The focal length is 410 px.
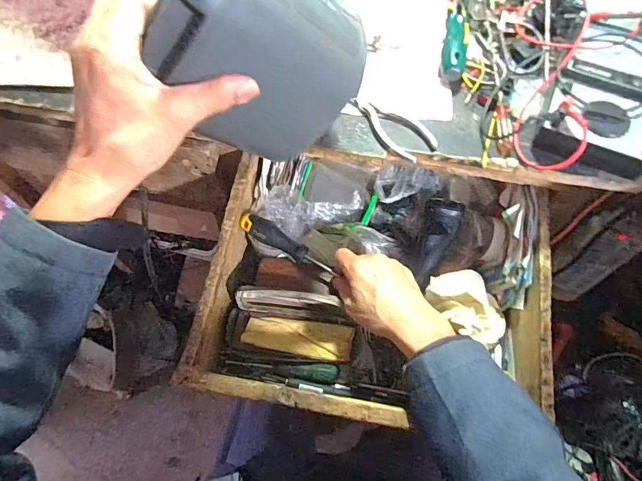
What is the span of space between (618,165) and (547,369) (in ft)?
0.723

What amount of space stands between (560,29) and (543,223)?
24.0 cm

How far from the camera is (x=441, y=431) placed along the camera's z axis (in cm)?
38.2

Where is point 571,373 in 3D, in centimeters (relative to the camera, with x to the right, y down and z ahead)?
(41.1, 21.8, 67.9)

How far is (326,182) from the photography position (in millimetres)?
581

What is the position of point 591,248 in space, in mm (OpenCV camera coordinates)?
(387, 11, 592)

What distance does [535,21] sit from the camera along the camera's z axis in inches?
20.01

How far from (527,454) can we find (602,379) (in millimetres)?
397

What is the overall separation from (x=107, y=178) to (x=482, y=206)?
466 mm

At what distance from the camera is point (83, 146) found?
27.9 centimetres

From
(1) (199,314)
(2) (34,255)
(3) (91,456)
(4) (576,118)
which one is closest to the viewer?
(2) (34,255)

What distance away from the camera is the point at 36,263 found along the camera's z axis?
274 millimetres

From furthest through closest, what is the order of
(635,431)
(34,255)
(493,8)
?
(635,431)
(493,8)
(34,255)

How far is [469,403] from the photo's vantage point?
37.4 centimetres

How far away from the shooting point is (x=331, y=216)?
0.575m

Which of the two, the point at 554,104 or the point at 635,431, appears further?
the point at 635,431

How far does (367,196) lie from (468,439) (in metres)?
0.318

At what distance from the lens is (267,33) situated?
30.0cm

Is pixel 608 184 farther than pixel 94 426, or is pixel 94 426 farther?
pixel 94 426

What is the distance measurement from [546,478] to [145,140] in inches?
16.01

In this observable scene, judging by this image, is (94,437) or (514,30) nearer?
(514,30)

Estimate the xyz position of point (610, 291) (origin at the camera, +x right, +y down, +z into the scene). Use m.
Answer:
(0.482, 0.086, 0.691)

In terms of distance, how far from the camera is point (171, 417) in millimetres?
1063
